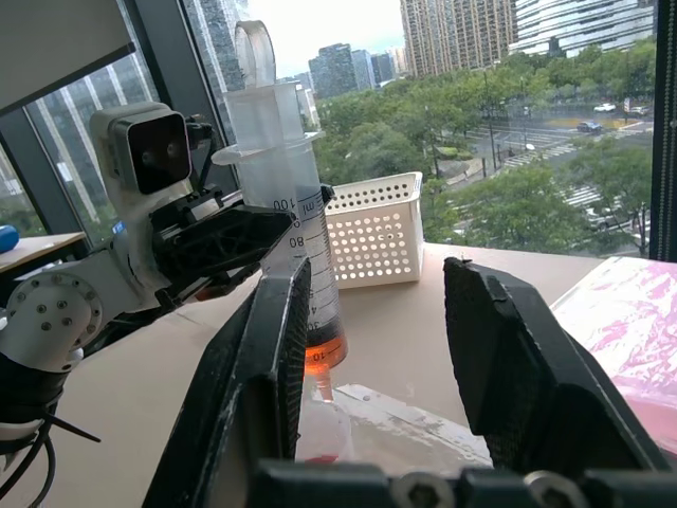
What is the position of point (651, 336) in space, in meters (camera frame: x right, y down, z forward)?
(0.270, 0.068, 0.350)

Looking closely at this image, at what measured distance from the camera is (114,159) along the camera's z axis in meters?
0.232

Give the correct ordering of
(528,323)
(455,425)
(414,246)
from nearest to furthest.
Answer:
(528,323) → (455,425) → (414,246)

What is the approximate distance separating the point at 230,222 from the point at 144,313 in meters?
0.118

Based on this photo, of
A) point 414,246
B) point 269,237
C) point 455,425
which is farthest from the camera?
point 414,246

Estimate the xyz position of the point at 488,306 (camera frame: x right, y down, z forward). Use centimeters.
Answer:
(2.8, 0.9, 7.4)

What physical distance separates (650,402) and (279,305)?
1.133ft

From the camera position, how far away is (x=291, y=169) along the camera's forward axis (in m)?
0.231

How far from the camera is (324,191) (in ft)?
0.825

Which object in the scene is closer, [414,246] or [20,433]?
[20,433]

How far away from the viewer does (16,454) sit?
29.9cm

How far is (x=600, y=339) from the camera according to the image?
0.366 meters

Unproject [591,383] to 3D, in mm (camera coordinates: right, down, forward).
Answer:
(38, 19, 61)

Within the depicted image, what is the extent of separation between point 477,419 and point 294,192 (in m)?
0.178

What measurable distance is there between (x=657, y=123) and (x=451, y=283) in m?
0.972

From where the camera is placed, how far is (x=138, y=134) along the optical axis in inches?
9.02

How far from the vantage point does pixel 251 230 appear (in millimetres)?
231

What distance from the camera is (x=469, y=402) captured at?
0.268 ft

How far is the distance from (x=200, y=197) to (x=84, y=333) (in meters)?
0.124

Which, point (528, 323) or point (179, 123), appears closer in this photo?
point (528, 323)

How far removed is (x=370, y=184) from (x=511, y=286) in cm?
64.3

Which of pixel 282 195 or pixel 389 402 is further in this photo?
pixel 389 402

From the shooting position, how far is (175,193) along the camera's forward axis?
257 mm
